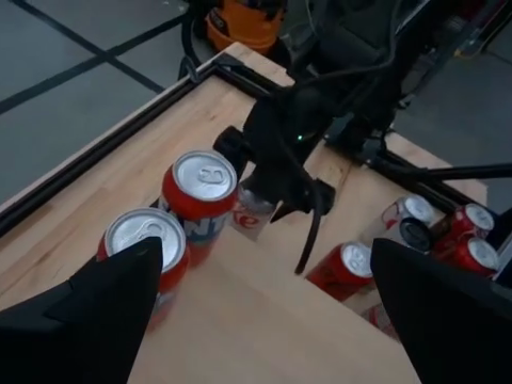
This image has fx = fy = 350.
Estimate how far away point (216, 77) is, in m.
0.83
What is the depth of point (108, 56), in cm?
203.9
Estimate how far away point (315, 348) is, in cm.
35.2
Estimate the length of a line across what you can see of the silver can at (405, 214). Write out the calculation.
Real span ≈ 12.8 cm
Endpoints: (364, 229), (430, 206)
Span in the image = √((430 − 364)² + (229 − 206)²) = 70 px
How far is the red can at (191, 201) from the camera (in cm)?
29.5
